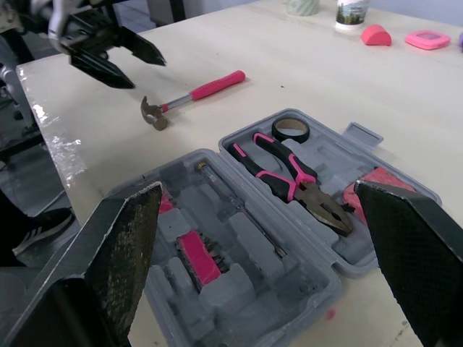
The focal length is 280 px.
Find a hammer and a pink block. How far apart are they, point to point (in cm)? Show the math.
Hammer: pixel (152, 112), depth ≈ 39.7 cm
Pink block: pixel (375, 35), depth ≈ 52.6 cm
Offset in the image plane ≈ 41.7 cm
Depth offset = 52.6 - 39.7 = 12.9 cm
Total distance = √(offset in the image plane² + depth offset²) = √(41.7² + 12.9²) = 43.6 cm
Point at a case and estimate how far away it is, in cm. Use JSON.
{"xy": [278, 282], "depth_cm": 21.3}
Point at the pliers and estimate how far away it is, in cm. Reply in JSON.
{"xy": [304, 191], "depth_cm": 26.4}
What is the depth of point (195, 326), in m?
0.197
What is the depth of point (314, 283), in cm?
20.8
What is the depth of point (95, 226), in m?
0.065
